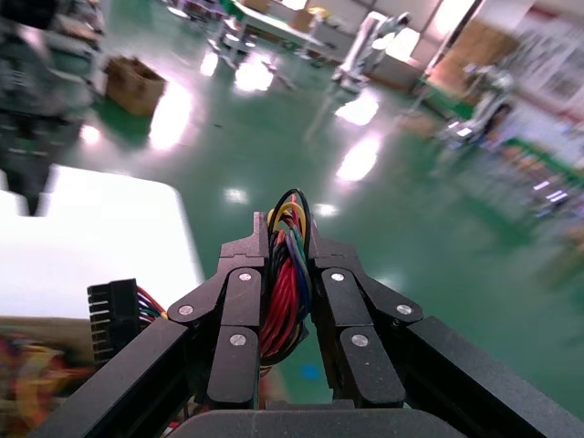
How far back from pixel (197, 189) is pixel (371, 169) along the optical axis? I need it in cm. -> 121 centimetres.
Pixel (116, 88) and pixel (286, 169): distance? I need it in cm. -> 119 centimetres.
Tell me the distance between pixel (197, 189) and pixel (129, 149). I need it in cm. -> 45 centimetres.
